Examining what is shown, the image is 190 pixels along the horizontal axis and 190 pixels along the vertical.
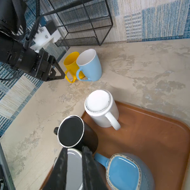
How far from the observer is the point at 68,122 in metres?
0.281

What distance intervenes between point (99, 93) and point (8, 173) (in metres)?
0.464

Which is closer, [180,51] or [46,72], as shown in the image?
[46,72]

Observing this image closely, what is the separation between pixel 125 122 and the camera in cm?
33.2

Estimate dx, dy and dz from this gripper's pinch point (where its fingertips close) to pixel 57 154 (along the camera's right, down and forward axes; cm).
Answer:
(-10.8, 14.1, 25.5)

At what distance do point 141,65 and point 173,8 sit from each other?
18.6 centimetres

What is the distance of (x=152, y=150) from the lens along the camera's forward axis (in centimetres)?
27.8

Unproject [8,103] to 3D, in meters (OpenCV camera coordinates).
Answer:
(-0.520, 0.049, 0.556)

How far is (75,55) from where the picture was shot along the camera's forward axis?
480 millimetres

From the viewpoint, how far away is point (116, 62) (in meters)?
0.485

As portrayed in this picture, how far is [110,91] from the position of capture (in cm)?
41.3

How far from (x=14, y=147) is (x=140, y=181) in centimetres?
51.1

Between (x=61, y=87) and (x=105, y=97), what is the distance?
313mm

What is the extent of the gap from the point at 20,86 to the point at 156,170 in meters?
0.706

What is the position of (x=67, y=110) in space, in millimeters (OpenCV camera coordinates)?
(-117, 62, 436)

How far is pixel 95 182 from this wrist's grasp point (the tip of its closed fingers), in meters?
0.037

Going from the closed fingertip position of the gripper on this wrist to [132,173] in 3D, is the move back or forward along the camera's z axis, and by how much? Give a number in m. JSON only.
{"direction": "forward", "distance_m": 0.086}

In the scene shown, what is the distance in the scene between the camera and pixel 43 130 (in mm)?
424

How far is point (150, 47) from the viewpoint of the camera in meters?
0.461

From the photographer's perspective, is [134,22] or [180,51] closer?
[180,51]

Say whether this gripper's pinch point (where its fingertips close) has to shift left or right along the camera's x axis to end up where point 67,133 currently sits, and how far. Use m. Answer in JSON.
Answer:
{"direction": "left", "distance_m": 0.051}

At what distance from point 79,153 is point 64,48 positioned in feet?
2.463

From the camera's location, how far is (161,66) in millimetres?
397

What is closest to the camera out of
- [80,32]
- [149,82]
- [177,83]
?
[177,83]

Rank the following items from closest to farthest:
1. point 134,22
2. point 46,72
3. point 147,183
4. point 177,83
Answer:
point 147,183 → point 46,72 → point 177,83 → point 134,22

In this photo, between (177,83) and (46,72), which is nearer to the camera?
(46,72)

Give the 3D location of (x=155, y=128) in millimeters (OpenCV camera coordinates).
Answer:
(144, 77, 301)
